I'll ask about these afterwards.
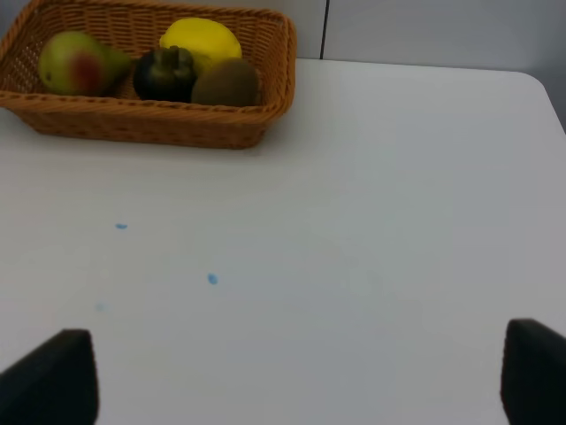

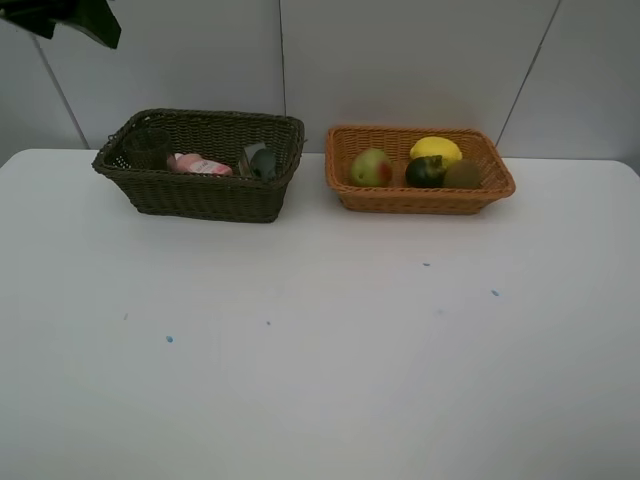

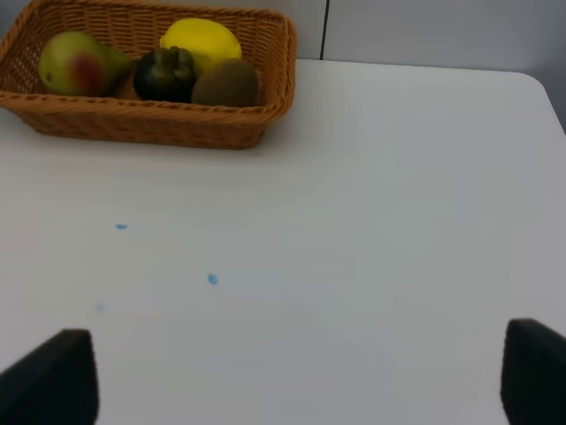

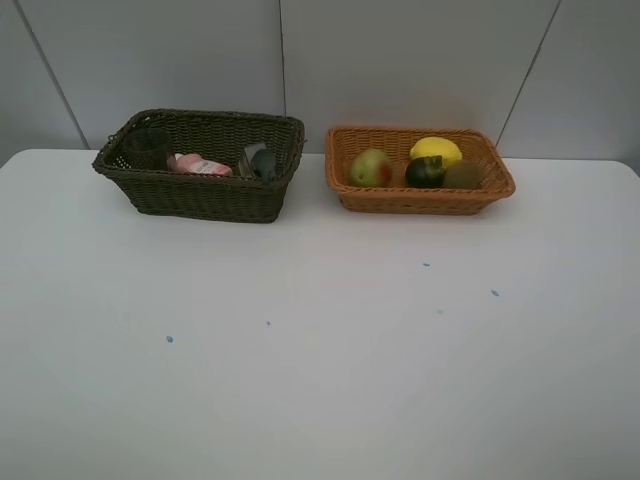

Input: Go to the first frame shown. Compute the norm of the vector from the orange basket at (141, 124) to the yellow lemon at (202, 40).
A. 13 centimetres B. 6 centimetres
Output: A
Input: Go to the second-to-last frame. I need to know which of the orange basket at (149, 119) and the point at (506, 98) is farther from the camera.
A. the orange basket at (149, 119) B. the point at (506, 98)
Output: B
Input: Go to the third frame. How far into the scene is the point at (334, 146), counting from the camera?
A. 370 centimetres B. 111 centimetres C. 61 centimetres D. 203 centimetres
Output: C
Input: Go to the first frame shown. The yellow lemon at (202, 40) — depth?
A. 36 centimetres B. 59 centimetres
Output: B
